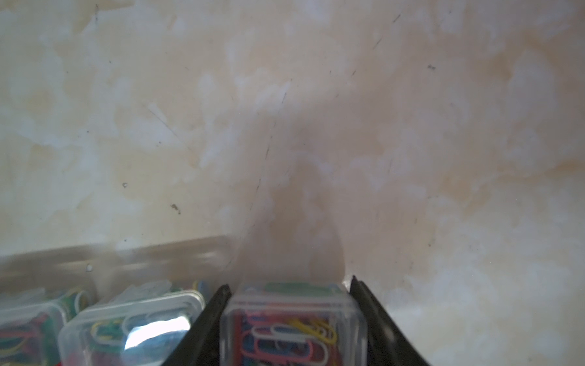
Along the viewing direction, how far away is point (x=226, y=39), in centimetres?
It's about 9.7 centimetres away.

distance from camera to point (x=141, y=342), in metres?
Depth: 0.084 metres.

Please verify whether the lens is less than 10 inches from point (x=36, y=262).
Yes.

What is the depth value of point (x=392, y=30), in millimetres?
Looks like 100 millimetres.

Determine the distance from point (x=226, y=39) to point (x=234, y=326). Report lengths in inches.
roughly 4.2 inches

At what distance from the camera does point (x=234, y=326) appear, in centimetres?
I'd say 7.2 centimetres.

